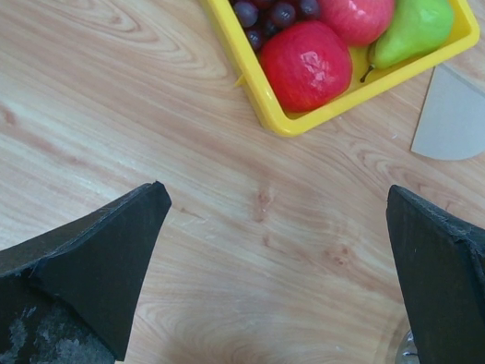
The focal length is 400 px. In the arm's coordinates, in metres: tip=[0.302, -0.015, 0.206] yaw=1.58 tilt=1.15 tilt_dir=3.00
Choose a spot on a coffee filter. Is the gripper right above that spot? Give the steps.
Coffee filter: at (458, 119)
Where the gripper would land: (194, 218)
Offset right in the image: about 0.286 m
Offset up in the image: about 0.115 m
Image right, in the arm's axes = (cos(yaw), sin(yaw)) = (cos(1.58), sin(1.58)) = (-0.009, 1.000)
Image up, in the arm's axes = (-sin(yaw), cos(yaw)) = (-1.000, -0.009)
Move = offset right * image right + offset up * image up = 0.286 * (-0.009, 1.000) + 0.115 * (-1.000, -0.009) = (-0.118, 0.285) m
Target = tip + move = (0.302, -0.015) + (-0.118, 0.285) = (0.184, 0.270) m
Length of the move = sqrt((-0.118)^2 + 0.285^2) = 0.308 m
Lined up (within 0.02 m)? 0.308 >= 0.02, so no
